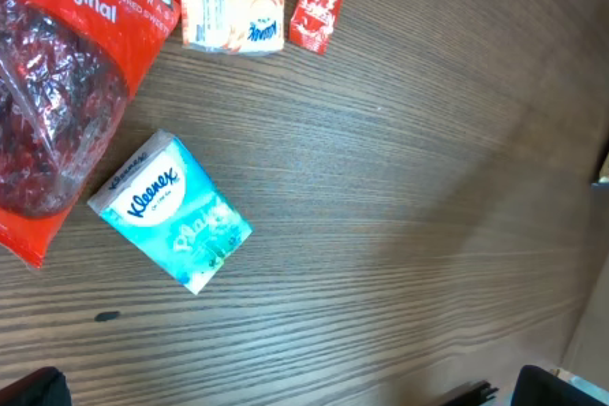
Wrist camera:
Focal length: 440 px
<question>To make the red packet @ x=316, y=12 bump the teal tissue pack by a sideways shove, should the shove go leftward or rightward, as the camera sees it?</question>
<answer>leftward</answer>
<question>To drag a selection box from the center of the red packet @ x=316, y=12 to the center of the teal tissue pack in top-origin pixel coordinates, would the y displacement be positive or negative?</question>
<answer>positive</answer>
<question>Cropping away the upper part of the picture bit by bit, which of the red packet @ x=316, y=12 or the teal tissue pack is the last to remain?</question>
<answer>the teal tissue pack</answer>
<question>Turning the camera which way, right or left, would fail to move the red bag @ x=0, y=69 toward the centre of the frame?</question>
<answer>right</answer>
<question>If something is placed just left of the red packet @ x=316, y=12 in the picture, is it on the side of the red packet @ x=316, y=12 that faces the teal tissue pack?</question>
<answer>yes</answer>
